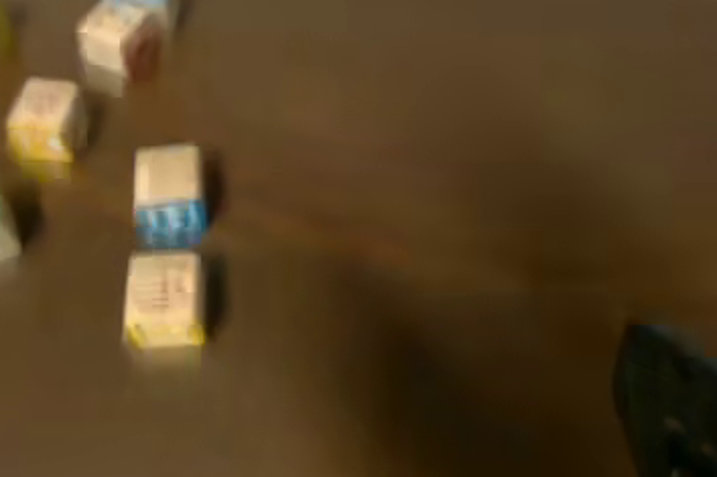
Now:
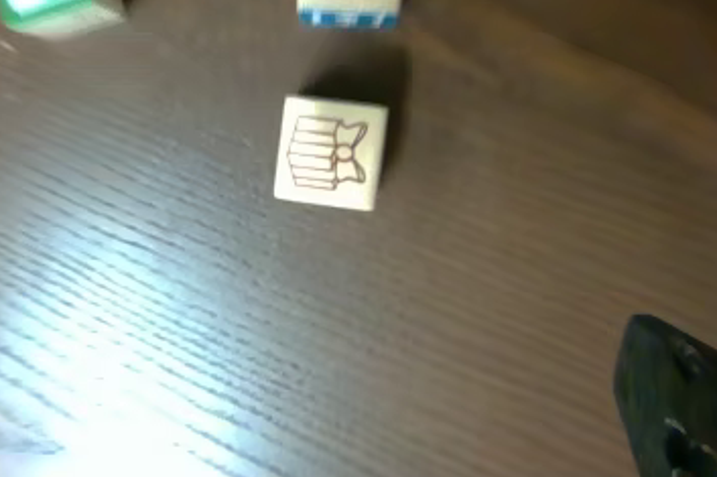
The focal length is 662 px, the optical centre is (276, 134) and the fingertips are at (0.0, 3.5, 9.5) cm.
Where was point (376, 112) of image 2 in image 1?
[192, 255]
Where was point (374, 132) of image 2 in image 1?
[192, 266]
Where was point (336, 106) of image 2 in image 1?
[163, 253]
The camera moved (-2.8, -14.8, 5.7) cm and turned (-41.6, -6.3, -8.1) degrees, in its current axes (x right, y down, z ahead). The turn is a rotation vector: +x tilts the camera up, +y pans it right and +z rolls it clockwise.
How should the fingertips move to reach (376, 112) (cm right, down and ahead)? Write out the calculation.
Same point in image 1: (192, 255)
Lens distortion: small
Without the rotation = (192, 255) rotated by (41.6, 6.3, 8.1) degrees = (282, -275)
Shift in y = -275 - 112 = -387 px
Pixels from centre = -275 - 134 = -409 px
Depth = (focal length × move down - pixels from centre × move ahead) / shift = (662 × (-14.8) - (-409) × 5.7) / (-387) = (-9797.6 - (-2331.3)) / (-387) = -7466.3 / (-387) = 19.3 cm
Right of the camera = (x - centre x) × depth / focal length = (376 - 276) × 19.3 / 662 = 2.9 cm
Down from the camera = (y - centre y) × depth / focal length = (112 - 134) × 19.3 / 662 = -0.6 cm
Offset = (right, down, depth) - fingertips = (2.9, -0.6, 19.3) - (0.0, 3.5, 9.5) = (2.9, -4.1, 9.8) cm
Is that point where the fingertips would close? no
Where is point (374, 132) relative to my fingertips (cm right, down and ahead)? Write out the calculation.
Same point in image 1: (192, 266)
Lens distortion: small
Without the rotation = (192, 266) rotated by (41.6, 6.3, 8.1) degrees = (280, -261)
Shift in y = -261 - 132 = -393 px
Pixels from centre = -261 - 134 = -395 px
Depth = (focal length × move down - pixels from centre × move ahead) / shift = (662 × (-14.8) - (-395) × 5.7) / (-393) = (-9797.6 - (-2251.5)) / (-393) = -7546.1 / (-393) = 19.2 cm
Right of the camera = (x - centre x) × depth / focal length = (374 - 276) × 19.2 / 662 = 2.8 cm
Down from the camera = (y - centre y) × depth / focal length = (132 - 134) × 19.2 / 662 = -0.1 cm
Offset = (right, down, depth) - fingertips = (2.8, -0.1, 19.2) - (0.0, 3.5, 9.5) = (2.8, -3.6, 9.7) cm
Is that point where the fingertips would close? no
